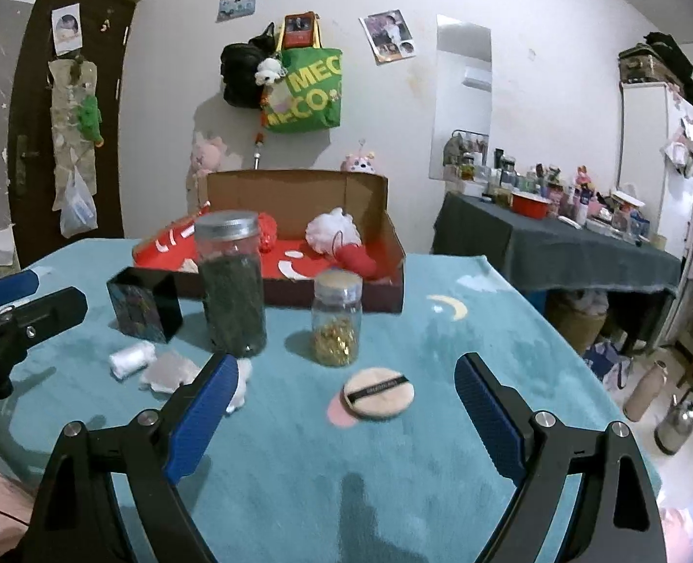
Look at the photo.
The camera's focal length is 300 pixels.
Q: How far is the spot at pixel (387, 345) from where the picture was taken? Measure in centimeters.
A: 29.6cm
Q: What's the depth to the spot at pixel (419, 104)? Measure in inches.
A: 47.0in
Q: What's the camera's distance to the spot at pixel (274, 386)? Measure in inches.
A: 9.2in
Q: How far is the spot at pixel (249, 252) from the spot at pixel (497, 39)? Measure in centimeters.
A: 165.4cm
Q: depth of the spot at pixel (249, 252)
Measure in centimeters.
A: 23.3cm
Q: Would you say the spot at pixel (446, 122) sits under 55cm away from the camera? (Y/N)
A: N
